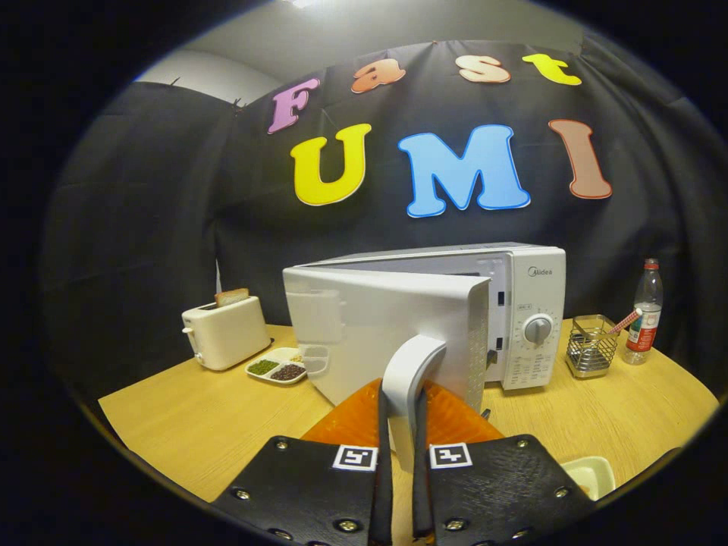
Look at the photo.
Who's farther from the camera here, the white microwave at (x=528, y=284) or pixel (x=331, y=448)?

the white microwave at (x=528, y=284)

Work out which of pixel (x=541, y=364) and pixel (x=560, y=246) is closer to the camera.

pixel (x=541, y=364)

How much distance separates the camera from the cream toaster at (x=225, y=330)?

516 millimetres

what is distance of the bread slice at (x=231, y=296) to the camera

571 millimetres

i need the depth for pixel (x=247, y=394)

382 millimetres

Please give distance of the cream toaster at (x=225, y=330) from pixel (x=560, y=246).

857 millimetres

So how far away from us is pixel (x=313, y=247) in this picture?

779 millimetres

